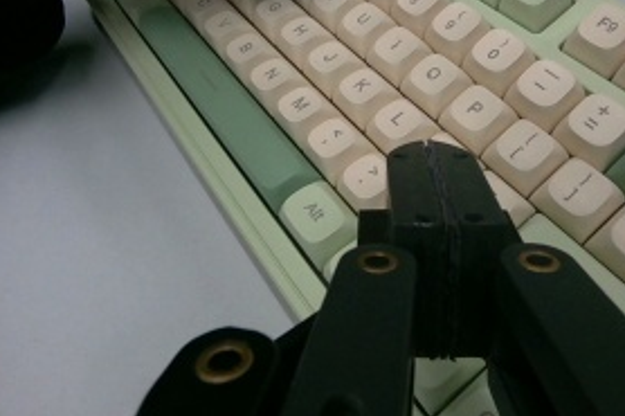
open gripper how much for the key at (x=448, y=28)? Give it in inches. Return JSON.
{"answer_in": 0.7}
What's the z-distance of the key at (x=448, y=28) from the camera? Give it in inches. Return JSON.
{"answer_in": 6.4}
